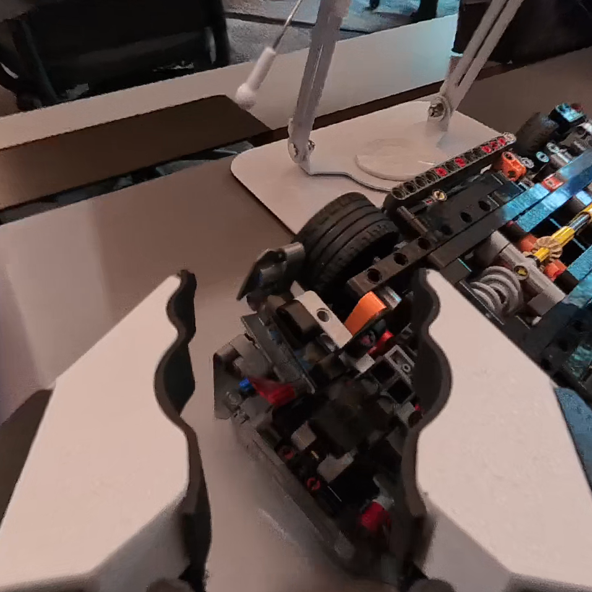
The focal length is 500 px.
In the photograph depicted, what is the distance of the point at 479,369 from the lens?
9.3 centimetres

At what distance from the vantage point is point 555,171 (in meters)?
0.263

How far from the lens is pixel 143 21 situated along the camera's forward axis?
117.0 centimetres

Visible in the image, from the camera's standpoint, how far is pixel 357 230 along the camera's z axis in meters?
0.179

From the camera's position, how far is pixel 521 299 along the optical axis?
0.207m

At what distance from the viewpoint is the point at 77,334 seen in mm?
279

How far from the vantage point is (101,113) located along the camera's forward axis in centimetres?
48.3
